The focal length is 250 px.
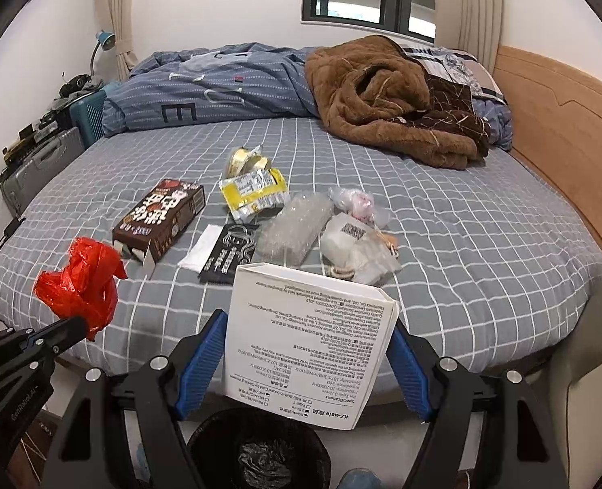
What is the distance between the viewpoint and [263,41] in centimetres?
94.3

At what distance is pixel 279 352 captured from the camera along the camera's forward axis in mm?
101

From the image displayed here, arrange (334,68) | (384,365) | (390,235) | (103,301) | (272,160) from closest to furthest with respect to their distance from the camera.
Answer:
1. (103,301)
2. (384,365)
3. (390,235)
4. (272,160)
5. (334,68)

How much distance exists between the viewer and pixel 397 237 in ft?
1.253

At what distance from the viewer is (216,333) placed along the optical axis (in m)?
0.096

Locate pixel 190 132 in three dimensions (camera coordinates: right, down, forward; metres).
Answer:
(-0.402, -0.406, 0.776)

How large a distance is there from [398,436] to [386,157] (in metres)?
0.811

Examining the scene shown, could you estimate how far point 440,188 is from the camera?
50.4 cm

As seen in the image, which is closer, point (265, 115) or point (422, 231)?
point (422, 231)

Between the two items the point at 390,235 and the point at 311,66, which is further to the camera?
the point at 311,66

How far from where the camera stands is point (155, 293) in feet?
0.920

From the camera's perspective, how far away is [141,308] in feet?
0.865

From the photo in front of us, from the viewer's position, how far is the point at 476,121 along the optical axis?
1.861ft

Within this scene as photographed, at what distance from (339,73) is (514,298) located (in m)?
0.845

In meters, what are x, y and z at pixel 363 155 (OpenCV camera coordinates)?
(0.167, -0.243, 0.630)

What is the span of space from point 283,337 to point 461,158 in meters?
0.760

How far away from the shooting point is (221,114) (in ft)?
2.704

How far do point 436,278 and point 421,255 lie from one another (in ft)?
0.155

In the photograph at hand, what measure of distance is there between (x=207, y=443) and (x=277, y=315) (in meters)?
0.499

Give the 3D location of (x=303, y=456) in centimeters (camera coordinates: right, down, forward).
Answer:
(0.2, 47.1, 40.5)

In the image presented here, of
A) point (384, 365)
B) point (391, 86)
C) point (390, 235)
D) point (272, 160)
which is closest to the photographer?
point (384, 365)

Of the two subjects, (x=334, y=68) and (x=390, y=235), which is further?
(x=334, y=68)

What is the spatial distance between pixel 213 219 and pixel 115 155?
0.652 meters
